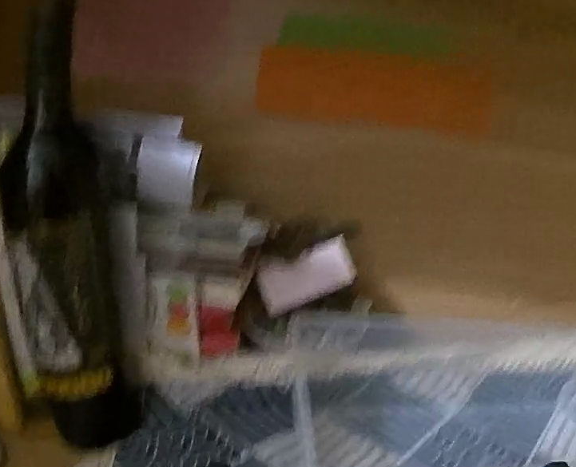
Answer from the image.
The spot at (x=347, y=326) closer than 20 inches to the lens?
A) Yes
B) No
A)

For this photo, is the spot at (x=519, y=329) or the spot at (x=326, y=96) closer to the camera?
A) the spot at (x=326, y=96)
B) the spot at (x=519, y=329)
B)

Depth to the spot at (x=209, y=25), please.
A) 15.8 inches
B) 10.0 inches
A)

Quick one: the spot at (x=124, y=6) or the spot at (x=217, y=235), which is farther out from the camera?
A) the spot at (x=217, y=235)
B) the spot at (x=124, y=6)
B)

